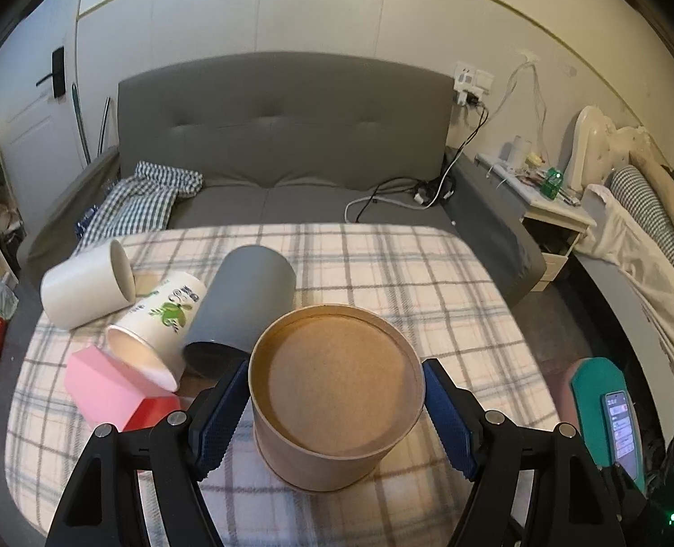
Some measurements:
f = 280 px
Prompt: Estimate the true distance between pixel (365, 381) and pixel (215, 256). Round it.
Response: Approximately 0.25m.

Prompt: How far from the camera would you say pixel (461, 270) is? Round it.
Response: That's 0.33m.

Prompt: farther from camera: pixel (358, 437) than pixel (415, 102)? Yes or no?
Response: No.

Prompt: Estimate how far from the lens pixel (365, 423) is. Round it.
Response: Approximately 0.09m.

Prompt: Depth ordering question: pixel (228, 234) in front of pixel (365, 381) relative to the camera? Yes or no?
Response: No.

